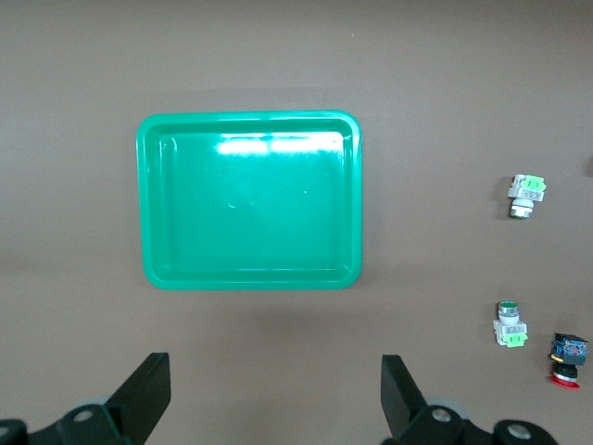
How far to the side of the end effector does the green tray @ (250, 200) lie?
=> Best guess: 67 millimeters left.
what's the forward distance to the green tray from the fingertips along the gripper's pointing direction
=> 405 millimeters in the pointing direction.
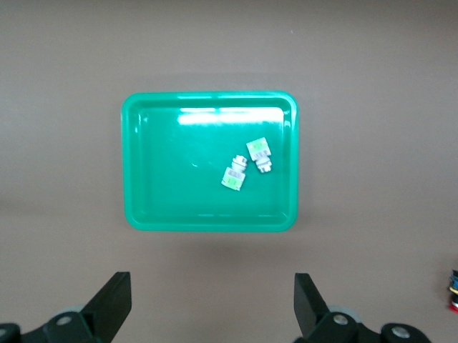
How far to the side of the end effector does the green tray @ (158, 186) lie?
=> Best guess: 138 millimeters left.
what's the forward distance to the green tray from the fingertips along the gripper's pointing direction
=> 399 millimeters in the pointing direction.
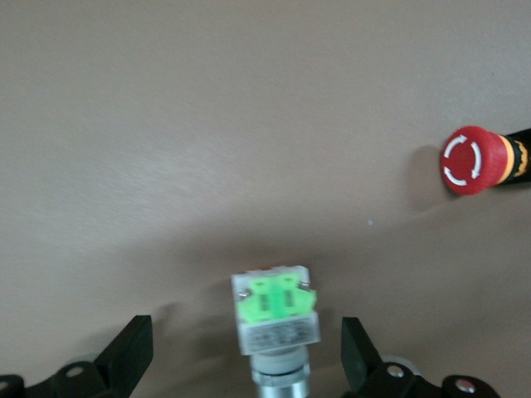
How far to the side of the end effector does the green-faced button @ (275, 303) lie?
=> Best guess: 14 millimeters right.
